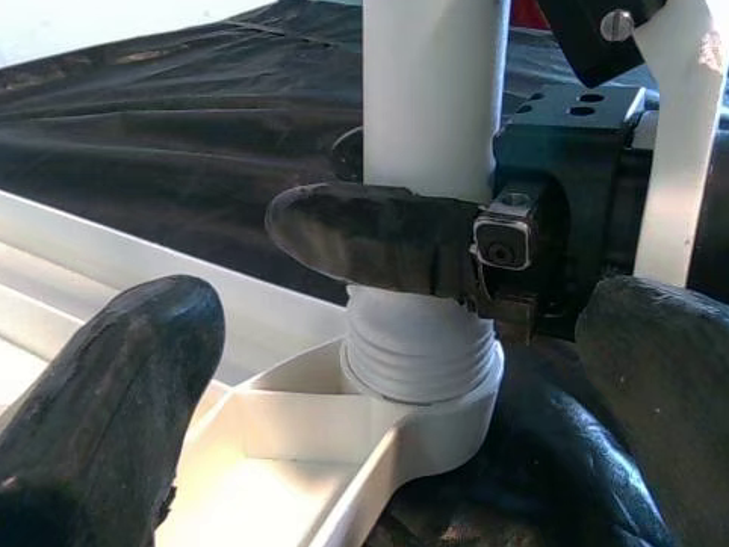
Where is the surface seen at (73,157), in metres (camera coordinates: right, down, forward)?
(-0.185, -0.074, 0.385)

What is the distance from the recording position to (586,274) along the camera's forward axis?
144mm

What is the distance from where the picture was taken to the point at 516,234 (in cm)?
13.1

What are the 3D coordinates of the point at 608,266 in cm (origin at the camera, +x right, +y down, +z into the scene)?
(5.5, -0.2, 14.1)

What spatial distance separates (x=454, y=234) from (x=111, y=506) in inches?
3.82

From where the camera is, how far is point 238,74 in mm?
564

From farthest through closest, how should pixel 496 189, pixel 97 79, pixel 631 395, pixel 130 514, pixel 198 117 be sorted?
pixel 97 79
pixel 198 117
pixel 496 189
pixel 631 395
pixel 130 514

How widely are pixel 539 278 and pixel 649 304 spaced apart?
0.058 meters

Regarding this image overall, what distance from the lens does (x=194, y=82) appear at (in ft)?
1.773

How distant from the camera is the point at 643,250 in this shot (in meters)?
0.128

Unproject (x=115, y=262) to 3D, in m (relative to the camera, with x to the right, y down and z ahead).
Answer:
(-0.112, -0.005, 0.276)

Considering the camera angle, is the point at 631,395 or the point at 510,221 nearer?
the point at 631,395

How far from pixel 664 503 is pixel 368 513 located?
108mm

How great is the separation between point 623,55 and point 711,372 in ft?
0.241

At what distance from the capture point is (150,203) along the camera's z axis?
1.130ft

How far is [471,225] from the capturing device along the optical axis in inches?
5.50

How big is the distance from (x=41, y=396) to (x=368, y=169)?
0.113 metres

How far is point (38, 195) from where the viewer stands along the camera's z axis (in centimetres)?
34.6

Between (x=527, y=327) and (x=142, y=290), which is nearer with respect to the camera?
(x=142, y=290)

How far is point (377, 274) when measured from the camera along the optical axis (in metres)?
0.154

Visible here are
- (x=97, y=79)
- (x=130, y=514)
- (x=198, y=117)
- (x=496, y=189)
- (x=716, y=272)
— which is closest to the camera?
(x=130, y=514)
